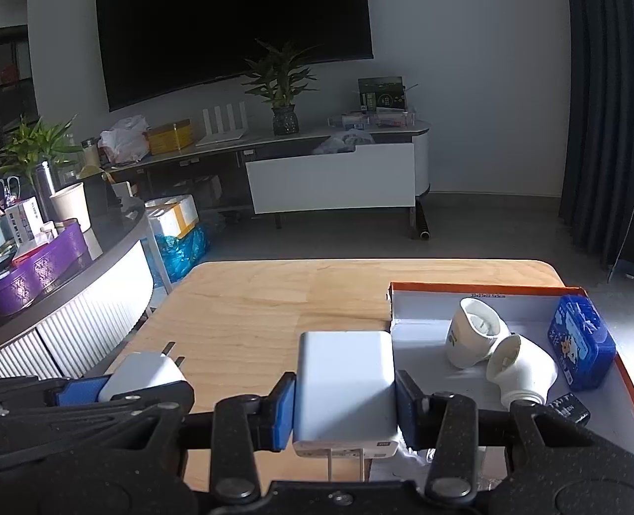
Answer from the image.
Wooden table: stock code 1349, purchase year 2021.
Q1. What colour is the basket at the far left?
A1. The basket is purple.

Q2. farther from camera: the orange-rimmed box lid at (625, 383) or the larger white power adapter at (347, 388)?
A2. The orange-rimmed box lid is the more distant one.

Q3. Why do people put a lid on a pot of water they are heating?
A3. A lid traps heat and steam, so the water boils faster.

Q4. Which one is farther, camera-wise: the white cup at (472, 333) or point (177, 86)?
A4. Farther: point (177, 86)

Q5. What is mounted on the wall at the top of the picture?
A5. It is a large, dark flat screen, like a television.

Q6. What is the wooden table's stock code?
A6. 1349

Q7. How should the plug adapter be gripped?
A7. Hold it by the sides of its plastic body and avoid bending the metal prongs.

